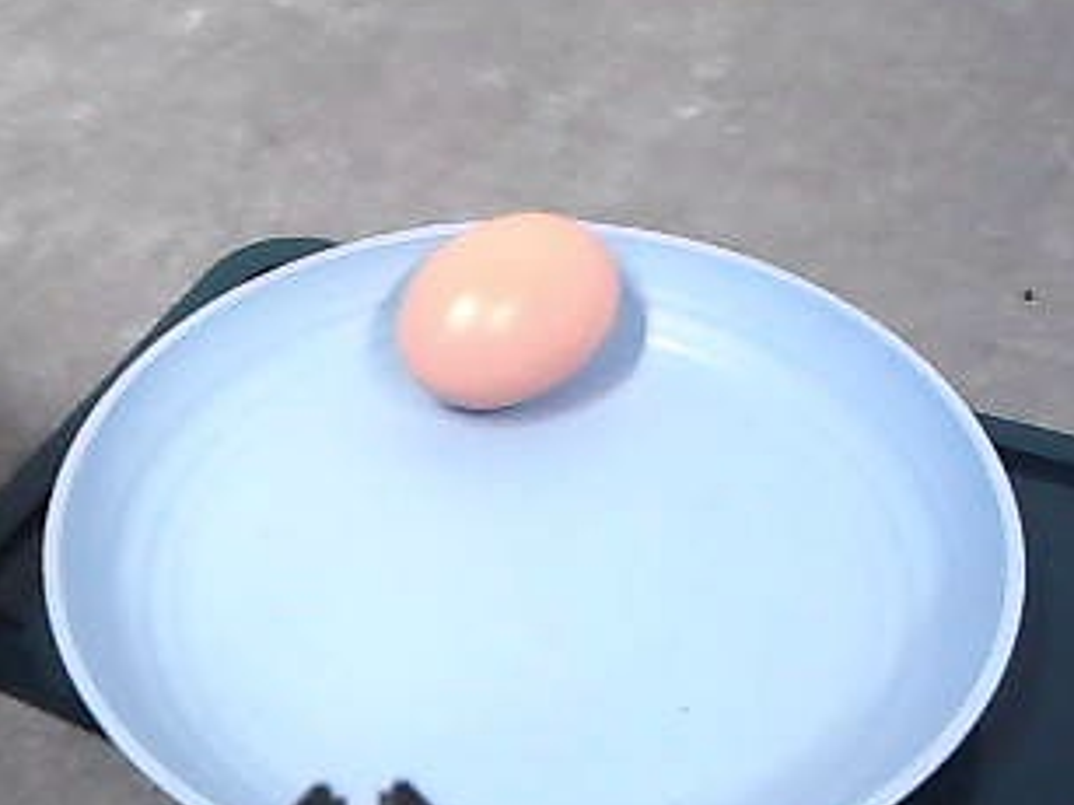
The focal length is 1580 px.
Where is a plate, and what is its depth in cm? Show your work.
Position in the image: (662, 614)
Opposite edges: (43, 561), (1023, 580)
Size in the image = sqrt((1023 - 43)**2 + (580 - 561)**2) = 980 px
True size ~ 19.2 cm
Depth = focal length * true size / size in the image = 1580 * 19.2 / 980 = 31.0 cm
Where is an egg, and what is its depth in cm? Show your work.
Position in the image: (509, 313)
Opposite edges: (405, 362), (609, 260)
Size in the image = sqrt((609 - 405)**2 + (362 - 260)**2) = 228 px
True size ~ 5.4 cm
Depth = focal length * true size / size in the image = 1580 * 5.4 / 228 = 37.4 cm
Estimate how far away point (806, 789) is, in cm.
29.2
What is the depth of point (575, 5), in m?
0.545
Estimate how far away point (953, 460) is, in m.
0.334
